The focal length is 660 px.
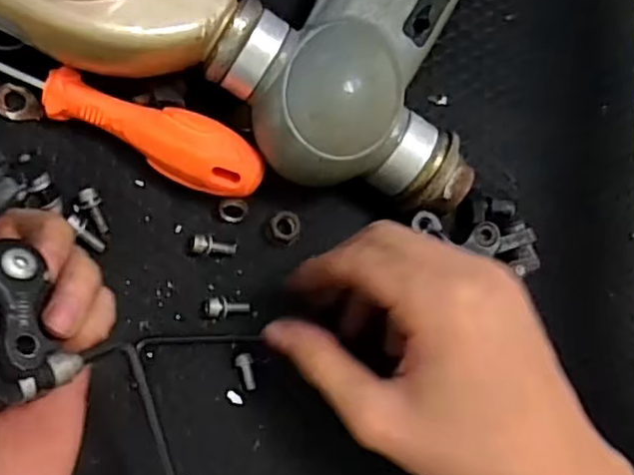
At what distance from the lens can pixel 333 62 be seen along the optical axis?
30.8cm

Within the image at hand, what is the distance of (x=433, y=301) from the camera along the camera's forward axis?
242 millimetres

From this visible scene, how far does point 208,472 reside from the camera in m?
0.304

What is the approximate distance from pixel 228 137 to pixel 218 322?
0.292 feet

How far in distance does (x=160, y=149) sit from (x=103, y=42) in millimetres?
51

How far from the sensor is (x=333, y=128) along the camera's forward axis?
29.8cm

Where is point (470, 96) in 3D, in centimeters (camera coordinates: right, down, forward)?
(8.0, -7.3, 37.3)

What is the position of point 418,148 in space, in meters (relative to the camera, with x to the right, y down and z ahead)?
(0.045, -0.040, 0.319)

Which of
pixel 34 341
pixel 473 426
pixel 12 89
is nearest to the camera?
pixel 34 341

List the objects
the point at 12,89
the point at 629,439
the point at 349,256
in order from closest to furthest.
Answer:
the point at 349,256, the point at 12,89, the point at 629,439

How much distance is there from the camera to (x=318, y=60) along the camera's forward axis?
1.002ft

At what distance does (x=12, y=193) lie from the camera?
8.78 inches

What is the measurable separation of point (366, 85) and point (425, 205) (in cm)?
6.4

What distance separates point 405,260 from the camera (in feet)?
0.835

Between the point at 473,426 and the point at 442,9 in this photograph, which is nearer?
the point at 473,426

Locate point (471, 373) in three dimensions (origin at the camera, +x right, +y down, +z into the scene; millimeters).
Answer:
(54, 49, 238)

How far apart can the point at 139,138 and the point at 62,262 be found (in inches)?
3.71

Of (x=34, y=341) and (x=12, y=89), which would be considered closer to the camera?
(x=34, y=341)

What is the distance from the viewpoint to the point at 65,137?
0.315 m

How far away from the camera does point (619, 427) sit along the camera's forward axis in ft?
1.190

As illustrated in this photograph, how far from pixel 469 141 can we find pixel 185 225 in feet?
0.520

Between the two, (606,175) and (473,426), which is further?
(606,175)

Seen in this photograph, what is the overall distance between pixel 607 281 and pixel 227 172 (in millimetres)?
211
